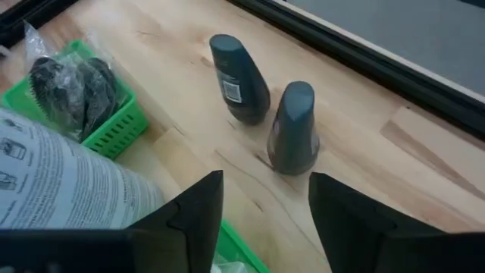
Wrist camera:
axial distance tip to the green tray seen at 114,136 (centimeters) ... 14.9
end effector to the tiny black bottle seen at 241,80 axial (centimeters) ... 10.8
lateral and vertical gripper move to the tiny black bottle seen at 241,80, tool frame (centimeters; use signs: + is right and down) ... (-1.2, -2.8)
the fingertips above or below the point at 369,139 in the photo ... below
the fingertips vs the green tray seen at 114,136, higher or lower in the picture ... lower
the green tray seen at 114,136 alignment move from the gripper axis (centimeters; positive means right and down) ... (-14.9, 3.6)
